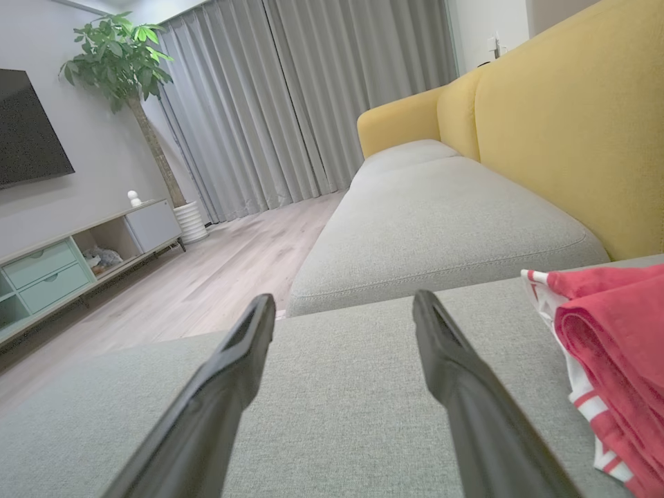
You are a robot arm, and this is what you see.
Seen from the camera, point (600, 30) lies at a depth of 51.8 cm.
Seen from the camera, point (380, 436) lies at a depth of 22.4 cm.
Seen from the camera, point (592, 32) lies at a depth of 54.5 cm.
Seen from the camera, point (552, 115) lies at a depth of 69.3 cm.
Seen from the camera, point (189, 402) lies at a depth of 6.9 cm.
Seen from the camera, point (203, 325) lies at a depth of 145.7 cm.
